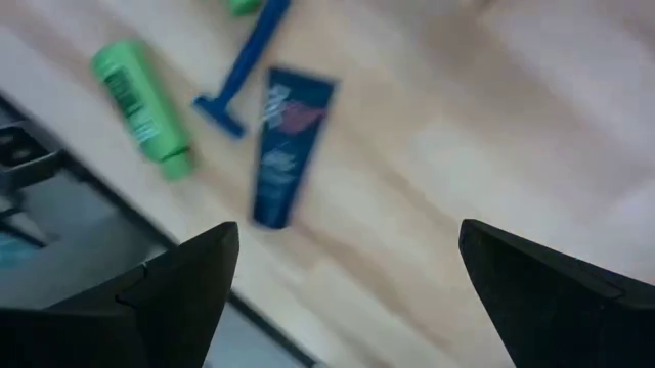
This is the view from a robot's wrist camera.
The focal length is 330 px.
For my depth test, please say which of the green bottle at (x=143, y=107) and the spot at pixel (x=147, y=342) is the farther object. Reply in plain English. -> I think the green bottle at (x=143, y=107).
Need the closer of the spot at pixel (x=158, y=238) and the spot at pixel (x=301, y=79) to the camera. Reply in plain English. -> the spot at pixel (x=301, y=79)
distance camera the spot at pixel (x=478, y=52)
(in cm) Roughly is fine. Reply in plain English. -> Depth: 17 cm.
